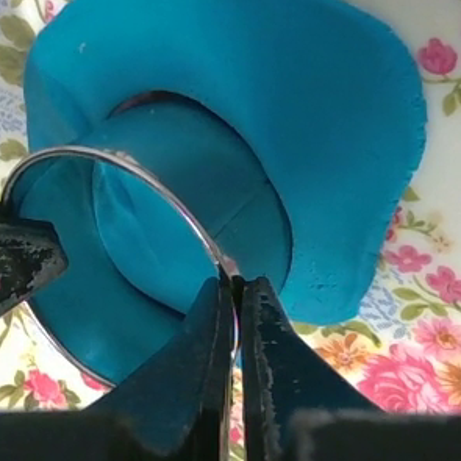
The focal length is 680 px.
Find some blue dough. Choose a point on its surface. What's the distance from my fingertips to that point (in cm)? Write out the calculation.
Where the fingertips would meet: at (238, 294), depth ≈ 14.9 cm
Blue dough: at (238, 39), depth ≈ 14.4 cm
Ahead = object depth - fingertip depth = 14.4 - 14.9 = -0.5 cm
Right of the fingertips ≈ 0.0 cm
Down from the fingertips ≈ -5.5 cm
Total distance = √(ahead² + right² + down²) = √((-0.5)² + 0.0² + (-5.5)²) = 5.5 cm
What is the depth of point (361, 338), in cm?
17.4
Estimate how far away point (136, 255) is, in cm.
18.2
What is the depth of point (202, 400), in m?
0.081
